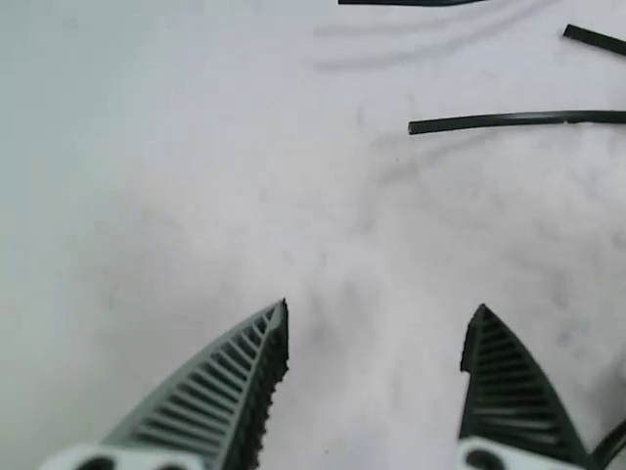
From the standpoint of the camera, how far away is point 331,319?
0.527 feet

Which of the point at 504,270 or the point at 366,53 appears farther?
the point at 366,53

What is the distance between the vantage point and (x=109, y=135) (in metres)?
0.198

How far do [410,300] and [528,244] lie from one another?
0.148ft

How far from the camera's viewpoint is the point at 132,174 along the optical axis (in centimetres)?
19.1

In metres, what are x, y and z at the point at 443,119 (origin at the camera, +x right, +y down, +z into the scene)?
(0.054, -0.042, 0.171)

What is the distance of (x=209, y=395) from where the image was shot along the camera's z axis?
0.092 meters

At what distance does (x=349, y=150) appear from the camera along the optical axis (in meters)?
0.176

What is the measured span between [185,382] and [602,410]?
0.129m

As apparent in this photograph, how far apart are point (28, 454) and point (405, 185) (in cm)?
17.4

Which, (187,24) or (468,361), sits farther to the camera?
(187,24)

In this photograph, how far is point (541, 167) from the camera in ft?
0.530

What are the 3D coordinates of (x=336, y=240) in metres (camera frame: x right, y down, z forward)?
(0.013, 0.004, 0.168)

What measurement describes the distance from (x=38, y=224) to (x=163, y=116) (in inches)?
2.81

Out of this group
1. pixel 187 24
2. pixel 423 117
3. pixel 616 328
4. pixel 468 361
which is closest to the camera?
pixel 468 361

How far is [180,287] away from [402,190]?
94mm

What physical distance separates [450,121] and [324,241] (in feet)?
0.218

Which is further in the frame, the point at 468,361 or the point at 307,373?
the point at 307,373

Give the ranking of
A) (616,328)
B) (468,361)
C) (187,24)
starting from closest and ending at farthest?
(468,361) < (616,328) < (187,24)

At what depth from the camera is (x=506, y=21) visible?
7.01 inches

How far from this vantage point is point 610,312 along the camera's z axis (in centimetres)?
14.6

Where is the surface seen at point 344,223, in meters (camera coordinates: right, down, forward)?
(0.016, -0.002, 0.169)

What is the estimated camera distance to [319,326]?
0.161m
